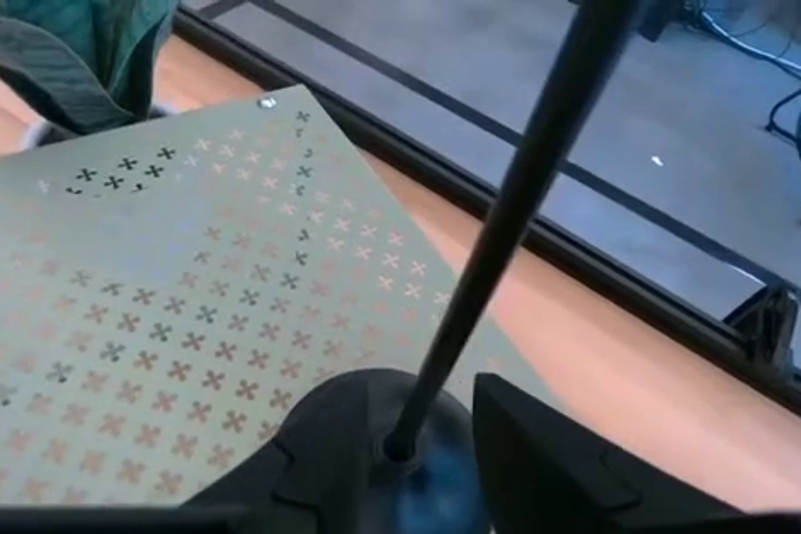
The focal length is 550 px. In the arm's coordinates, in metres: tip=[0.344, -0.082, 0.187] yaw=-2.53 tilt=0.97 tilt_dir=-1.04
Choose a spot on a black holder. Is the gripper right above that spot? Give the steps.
Black holder: pixel (424, 526)
Going straight down, the gripper lands at: (428, 396)
Gap right in the image ≈ 0.007 m
Gap up in the image ≈ -0.015 m
Image right, in the arm's axes = (cos(yaw), sin(yaw)) = (cos(-2.53), sin(-2.53)) = (-0.819, -0.574)
Image up, in the arm's axes = (-sin(yaw), cos(yaw)) = (0.574, -0.819)
Move = gap right * image right + gap up * image up = 0.007 * (-0.819, -0.574) + (-0.015) * (0.574, -0.819) = (-0.014, 0.008) m
Goal = tip + move = (0.344, -0.082) + (-0.014, 0.008) = (0.330, -0.074) m
Length of the move = sqrt((-0.014)^2 + 0.008^2) = 0.016 m
Lined up (within 0.02 m)? 0.016 < 0.02, so yes
